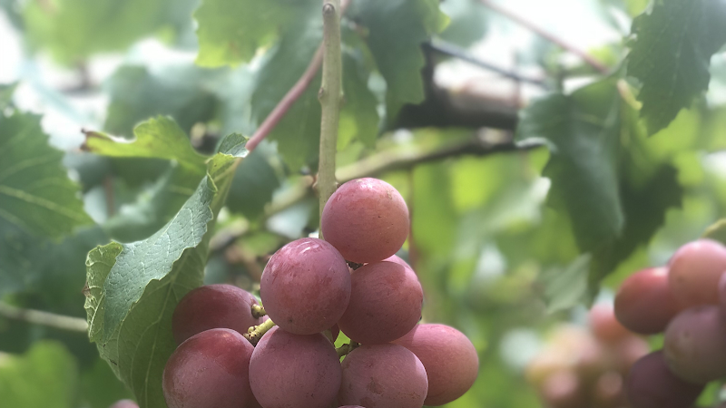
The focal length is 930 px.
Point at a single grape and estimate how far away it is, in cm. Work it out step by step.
Position in the image: (306, 286)
Edge pixels: (292, 332), (318, 239)
Size in pixels = sqrt((318 - 292)^2 + (332 - 239)^2) = 97 px
Physical size ≈ 2.7 cm
Depth = focal length * physical size / size in pixels = 930 * 2.7 / 97 = 25.9 cm
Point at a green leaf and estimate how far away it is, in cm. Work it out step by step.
Position in the image: (581, 159)
Edge pixels: (570, 95), (597, 246)
Size in pixels = sqrt((597 - 570)^2 + (246 - 95)^2) = 153 px
Physical size ≈ 6.5 cm
Depth = focal length * physical size / size in pixels = 930 * 6.5 / 153 = 39.5 cm
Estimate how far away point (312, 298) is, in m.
0.256
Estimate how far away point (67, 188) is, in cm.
38.6
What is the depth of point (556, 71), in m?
0.523
